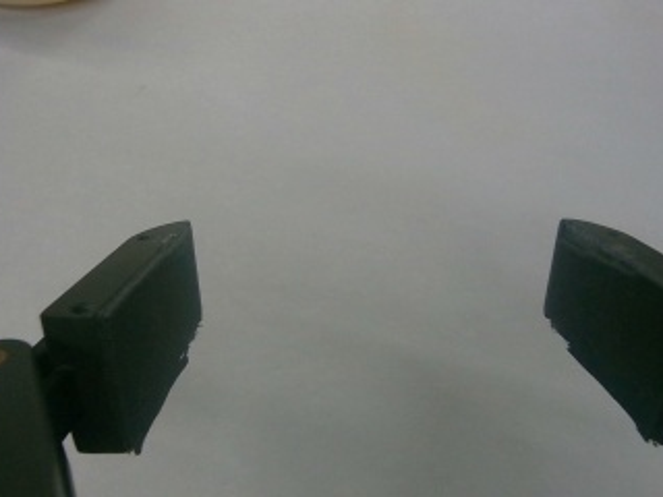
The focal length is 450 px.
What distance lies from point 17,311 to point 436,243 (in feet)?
0.450

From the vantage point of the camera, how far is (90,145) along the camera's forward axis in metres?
0.179

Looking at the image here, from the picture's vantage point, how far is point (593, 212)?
6.52 inches

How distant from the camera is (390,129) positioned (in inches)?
7.35

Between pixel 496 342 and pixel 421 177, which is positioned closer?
pixel 496 342

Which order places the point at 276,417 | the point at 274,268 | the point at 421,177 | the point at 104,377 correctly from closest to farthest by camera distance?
1. the point at 104,377
2. the point at 276,417
3. the point at 274,268
4. the point at 421,177

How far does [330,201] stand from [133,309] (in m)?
0.103

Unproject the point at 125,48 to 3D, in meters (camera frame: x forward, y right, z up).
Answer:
(0.212, -0.097, 0.094)

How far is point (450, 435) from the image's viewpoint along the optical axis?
12.4 cm

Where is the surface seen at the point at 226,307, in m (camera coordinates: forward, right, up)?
(0.144, -0.033, -0.019)

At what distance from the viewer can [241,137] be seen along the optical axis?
0.183 meters

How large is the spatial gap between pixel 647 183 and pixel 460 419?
0.406 feet

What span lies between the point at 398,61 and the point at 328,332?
138 mm

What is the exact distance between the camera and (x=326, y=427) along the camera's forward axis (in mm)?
125

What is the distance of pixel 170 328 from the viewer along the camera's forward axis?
0.084 metres

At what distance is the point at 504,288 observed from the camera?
0.148m

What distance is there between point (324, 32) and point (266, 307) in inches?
5.87

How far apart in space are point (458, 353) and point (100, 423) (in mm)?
100

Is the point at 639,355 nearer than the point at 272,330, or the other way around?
the point at 639,355

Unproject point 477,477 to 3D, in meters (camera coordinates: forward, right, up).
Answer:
(0.118, 0.039, -0.061)

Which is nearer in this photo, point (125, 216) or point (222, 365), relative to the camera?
point (222, 365)

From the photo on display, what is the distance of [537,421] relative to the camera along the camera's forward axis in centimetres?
12.6

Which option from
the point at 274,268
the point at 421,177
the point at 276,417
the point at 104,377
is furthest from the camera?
the point at 421,177
